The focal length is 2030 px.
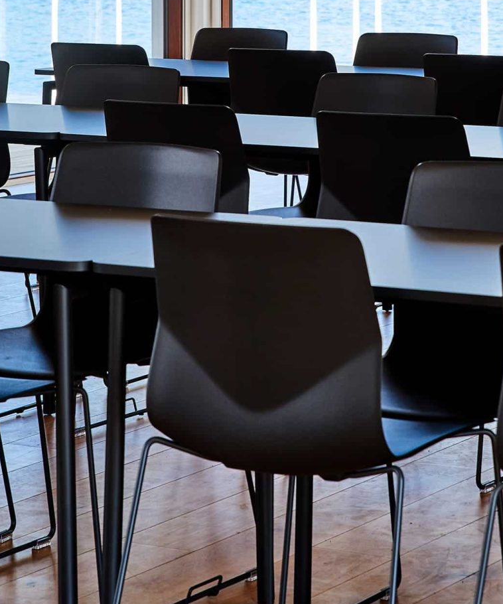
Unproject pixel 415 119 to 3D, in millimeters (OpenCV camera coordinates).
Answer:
(446, -498, 5540)

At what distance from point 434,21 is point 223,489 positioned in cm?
4022

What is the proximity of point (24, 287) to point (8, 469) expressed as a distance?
3474 millimetres

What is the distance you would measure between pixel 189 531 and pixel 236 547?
21cm

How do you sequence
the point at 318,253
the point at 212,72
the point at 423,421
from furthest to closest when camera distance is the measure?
the point at 212,72 > the point at 423,421 > the point at 318,253

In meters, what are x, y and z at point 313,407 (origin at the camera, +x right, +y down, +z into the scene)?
(0.10, 0.17, 3.36)

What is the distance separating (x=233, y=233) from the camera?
323 centimetres

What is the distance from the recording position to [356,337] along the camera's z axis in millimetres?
3276

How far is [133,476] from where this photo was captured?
572 centimetres

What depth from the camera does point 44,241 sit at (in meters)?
3.95

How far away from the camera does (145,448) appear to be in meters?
3.51

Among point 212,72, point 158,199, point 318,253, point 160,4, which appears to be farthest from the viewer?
point 160,4

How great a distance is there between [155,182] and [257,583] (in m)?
1.04

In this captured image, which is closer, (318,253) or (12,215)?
(318,253)

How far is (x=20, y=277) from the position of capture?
961 cm

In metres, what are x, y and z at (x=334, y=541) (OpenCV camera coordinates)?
(0.20, 0.59, 4.95)

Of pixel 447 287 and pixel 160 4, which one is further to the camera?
pixel 160 4

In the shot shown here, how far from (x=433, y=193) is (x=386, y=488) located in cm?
126

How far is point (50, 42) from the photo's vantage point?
13754mm

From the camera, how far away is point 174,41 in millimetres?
15110

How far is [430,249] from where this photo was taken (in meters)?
3.83

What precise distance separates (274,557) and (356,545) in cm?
22

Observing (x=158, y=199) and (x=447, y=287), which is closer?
(x=447, y=287)
